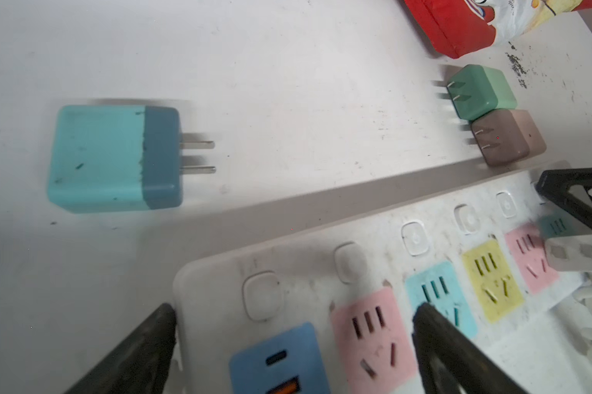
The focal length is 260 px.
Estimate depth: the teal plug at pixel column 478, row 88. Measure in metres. approx. 0.221 m
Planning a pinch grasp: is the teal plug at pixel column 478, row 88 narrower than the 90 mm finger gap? yes
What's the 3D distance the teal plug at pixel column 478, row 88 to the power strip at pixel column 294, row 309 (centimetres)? approx. 22.9 cm
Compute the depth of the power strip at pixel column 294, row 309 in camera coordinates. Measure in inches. approx. 3.9 in
